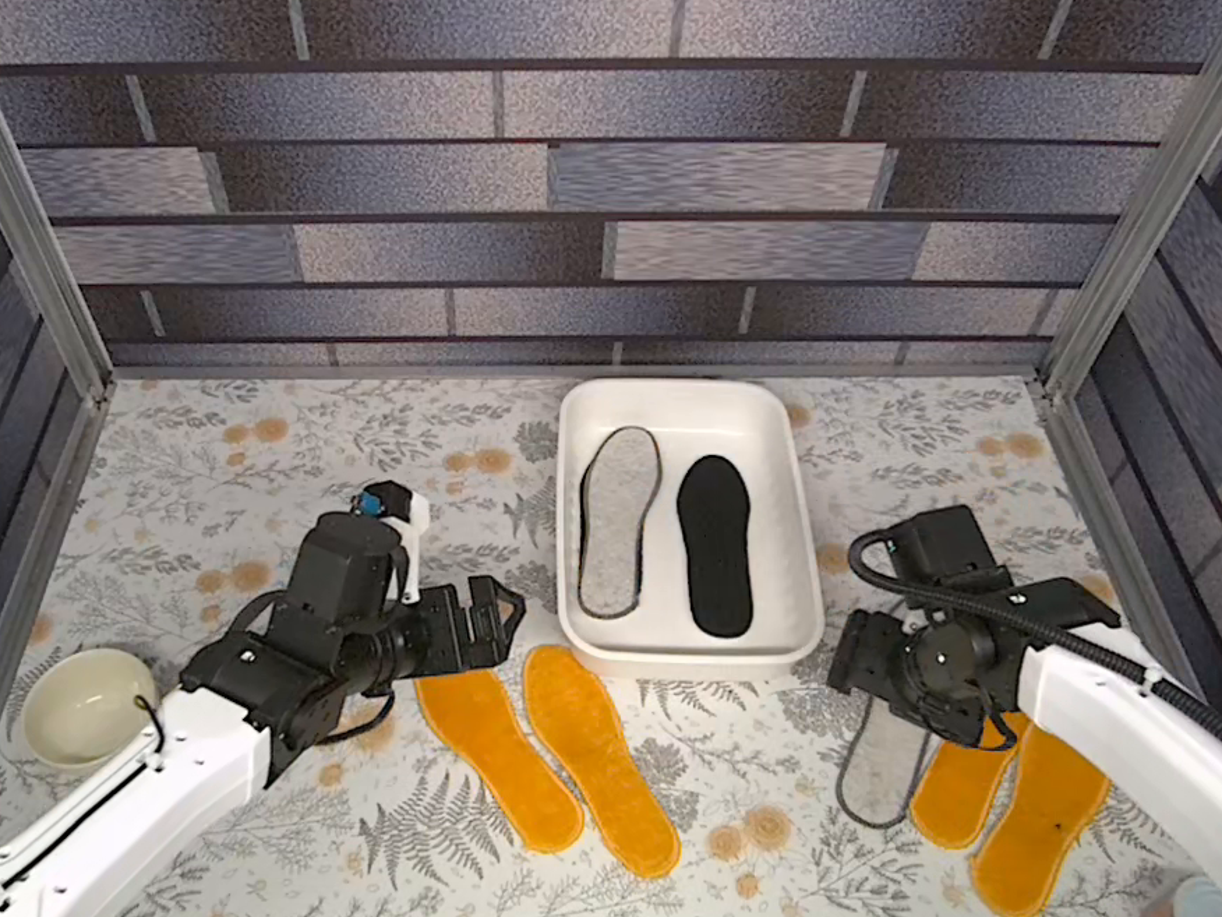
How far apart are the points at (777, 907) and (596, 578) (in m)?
0.342
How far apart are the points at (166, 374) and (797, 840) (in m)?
0.892
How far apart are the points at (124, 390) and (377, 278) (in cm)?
34.2
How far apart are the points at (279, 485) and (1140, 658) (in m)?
0.846
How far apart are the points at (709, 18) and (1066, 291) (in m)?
0.565
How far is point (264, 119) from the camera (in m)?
1.019
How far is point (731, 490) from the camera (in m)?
1.113
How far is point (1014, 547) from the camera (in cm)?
108.1
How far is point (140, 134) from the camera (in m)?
1.027
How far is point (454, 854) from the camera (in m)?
0.874
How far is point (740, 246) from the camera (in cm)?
114.1
